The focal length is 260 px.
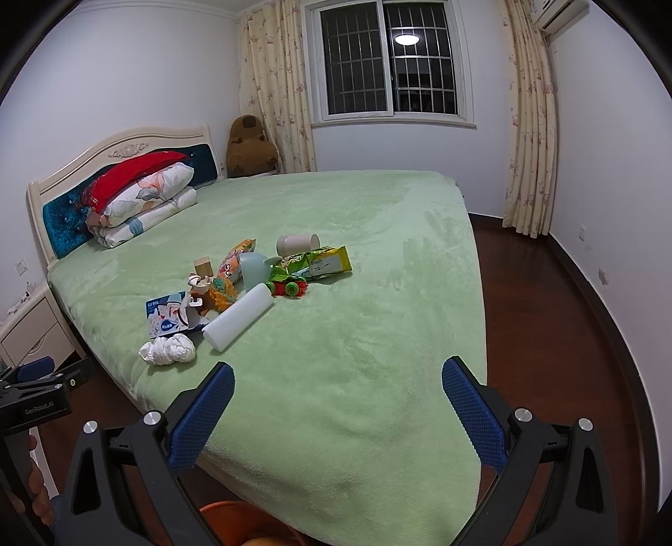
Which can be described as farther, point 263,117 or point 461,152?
point 263,117

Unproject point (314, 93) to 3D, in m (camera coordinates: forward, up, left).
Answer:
(1.996, 1.963, 0.231)

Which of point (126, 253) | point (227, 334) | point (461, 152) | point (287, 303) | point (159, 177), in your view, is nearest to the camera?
point (227, 334)

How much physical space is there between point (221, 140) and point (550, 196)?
121.78 inches

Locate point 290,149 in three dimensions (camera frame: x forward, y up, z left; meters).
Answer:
(2.235, 1.395, 0.464)

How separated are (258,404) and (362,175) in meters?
1.417

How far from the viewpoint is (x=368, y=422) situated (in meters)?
0.213

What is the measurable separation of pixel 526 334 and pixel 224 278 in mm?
1283

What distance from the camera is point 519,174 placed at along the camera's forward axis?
161.3 cm

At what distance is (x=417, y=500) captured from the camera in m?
0.155

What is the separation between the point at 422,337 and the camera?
0.299m

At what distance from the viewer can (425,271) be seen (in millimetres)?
422

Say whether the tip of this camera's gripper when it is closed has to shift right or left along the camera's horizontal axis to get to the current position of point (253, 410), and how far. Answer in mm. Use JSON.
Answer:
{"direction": "left", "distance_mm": 84}

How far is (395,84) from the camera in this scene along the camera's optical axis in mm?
1865

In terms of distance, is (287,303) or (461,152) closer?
(287,303)

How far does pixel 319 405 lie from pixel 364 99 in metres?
2.748

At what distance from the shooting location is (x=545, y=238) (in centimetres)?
172.6

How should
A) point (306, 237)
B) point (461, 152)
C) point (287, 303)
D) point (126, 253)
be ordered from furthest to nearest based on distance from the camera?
point (461, 152)
point (126, 253)
point (306, 237)
point (287, 303)

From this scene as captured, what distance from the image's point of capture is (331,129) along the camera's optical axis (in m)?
2.149

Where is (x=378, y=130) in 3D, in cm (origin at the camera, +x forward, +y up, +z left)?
(202.3, 147.9, -36.7)

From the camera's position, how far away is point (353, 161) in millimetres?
2246

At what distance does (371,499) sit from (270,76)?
9.831ft

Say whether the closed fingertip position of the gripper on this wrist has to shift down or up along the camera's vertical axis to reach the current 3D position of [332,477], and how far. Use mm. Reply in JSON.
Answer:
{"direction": "down", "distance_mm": 118}

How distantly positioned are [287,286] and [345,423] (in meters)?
0.220

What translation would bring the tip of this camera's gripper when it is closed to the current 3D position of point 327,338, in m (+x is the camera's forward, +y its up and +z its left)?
(0.169, -0.018, 0.014)

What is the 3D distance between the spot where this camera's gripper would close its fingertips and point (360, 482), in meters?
0.130

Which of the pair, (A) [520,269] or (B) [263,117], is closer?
(A) [520,269]
